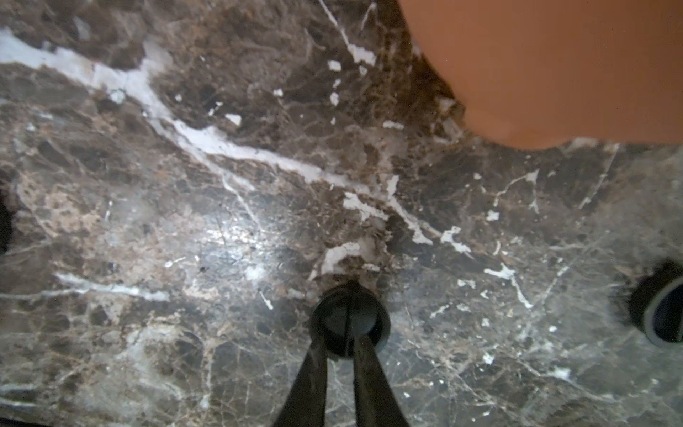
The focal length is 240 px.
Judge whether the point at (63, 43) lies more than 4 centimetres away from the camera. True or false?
true
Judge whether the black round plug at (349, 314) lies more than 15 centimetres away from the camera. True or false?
false
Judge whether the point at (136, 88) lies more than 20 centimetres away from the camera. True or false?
false
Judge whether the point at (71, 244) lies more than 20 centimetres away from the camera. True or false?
false
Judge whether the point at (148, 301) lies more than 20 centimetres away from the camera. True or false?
false
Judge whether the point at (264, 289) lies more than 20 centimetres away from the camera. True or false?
false
